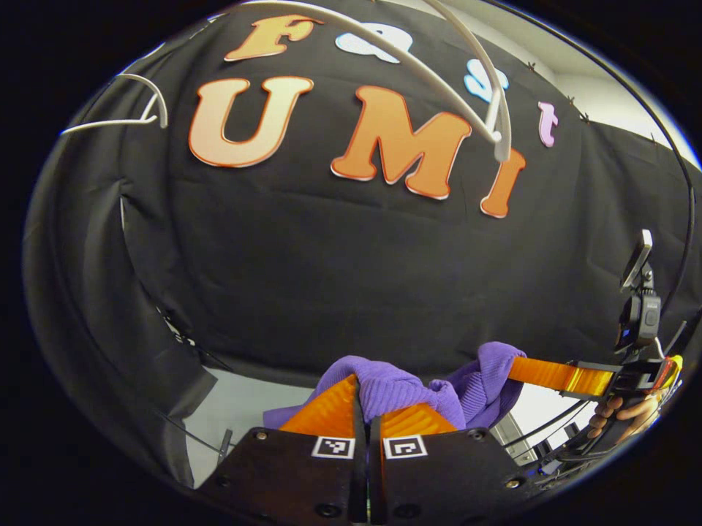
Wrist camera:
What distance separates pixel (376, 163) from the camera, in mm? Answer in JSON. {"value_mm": 566}
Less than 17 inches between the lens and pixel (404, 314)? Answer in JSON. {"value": false}
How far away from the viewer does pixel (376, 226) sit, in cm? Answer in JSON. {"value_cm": 66.8}
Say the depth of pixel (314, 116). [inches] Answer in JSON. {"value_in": 18.6}
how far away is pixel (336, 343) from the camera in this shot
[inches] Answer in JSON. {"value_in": 36.0}
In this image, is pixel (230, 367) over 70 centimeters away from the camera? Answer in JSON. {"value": true}
